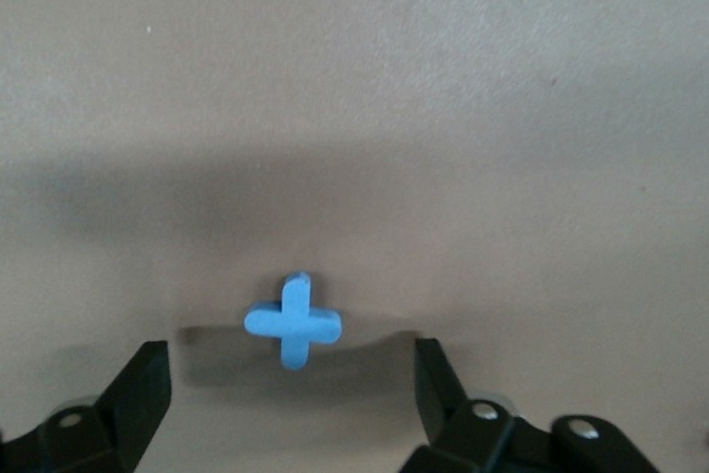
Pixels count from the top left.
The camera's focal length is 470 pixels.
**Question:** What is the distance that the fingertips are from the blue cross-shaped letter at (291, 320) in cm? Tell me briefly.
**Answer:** 2.5 cm, roughly.

